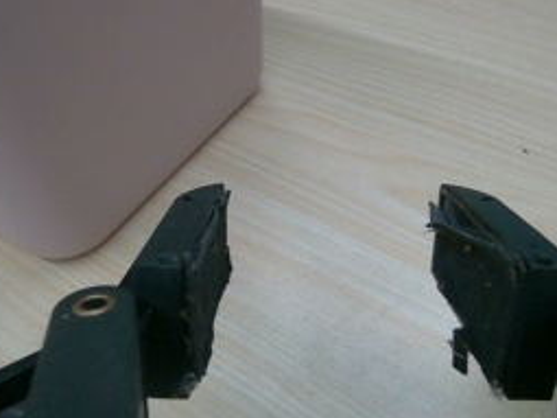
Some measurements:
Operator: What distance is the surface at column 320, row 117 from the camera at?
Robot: That's 9.3 inches.
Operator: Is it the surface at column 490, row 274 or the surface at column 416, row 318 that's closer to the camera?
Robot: Closer: the surface at column 490, row 274
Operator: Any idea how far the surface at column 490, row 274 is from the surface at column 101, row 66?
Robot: Close to 5.0 inches.
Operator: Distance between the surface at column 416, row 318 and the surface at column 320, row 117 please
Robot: Looks like 4.5 inches.
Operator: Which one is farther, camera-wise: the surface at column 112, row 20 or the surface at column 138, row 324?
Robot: The surface at column 112, row 20, by depth.
